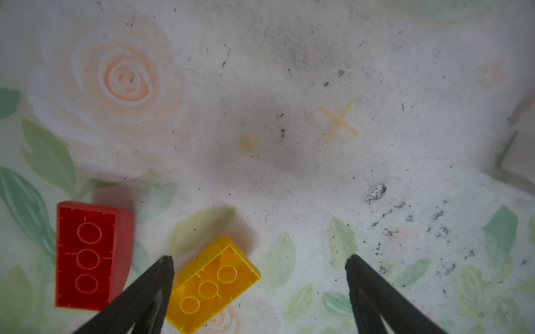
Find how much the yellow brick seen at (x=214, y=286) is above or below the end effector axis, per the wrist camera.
Around 3.5 cm down, I think.
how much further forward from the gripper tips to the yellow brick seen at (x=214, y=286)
1.2 cm more.
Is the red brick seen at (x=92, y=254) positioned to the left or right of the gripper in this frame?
Confirmed: left.
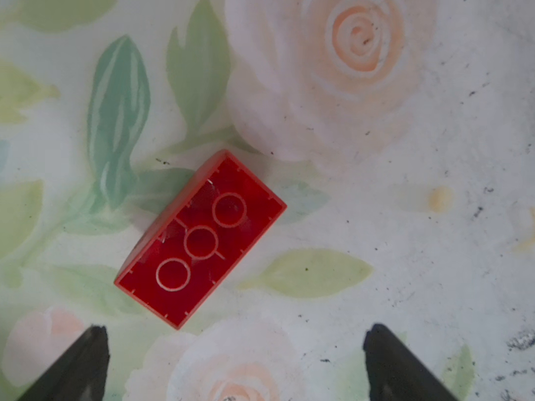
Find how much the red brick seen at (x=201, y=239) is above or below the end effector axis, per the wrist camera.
Around 0.7 cm up, I think.
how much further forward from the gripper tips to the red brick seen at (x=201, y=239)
3.7 cm more.
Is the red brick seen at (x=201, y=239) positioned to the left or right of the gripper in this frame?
Confirmed: left.
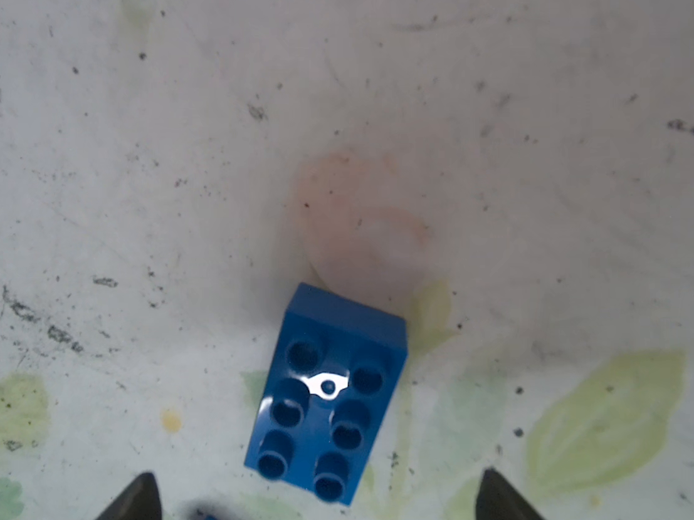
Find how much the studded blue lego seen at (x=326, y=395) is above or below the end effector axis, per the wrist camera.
Around 1.0 cm up, I think.
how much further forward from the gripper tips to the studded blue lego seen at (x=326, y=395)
1.7 cm more.
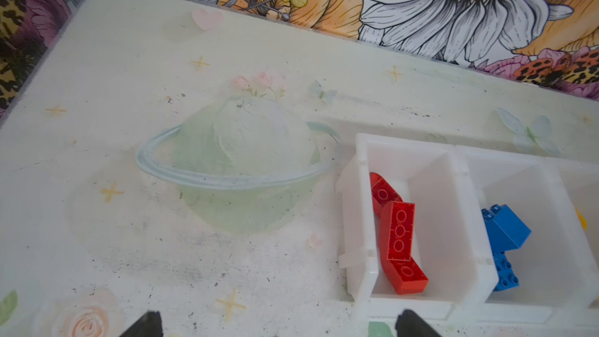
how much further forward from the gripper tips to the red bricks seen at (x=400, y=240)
17.4 cm more.
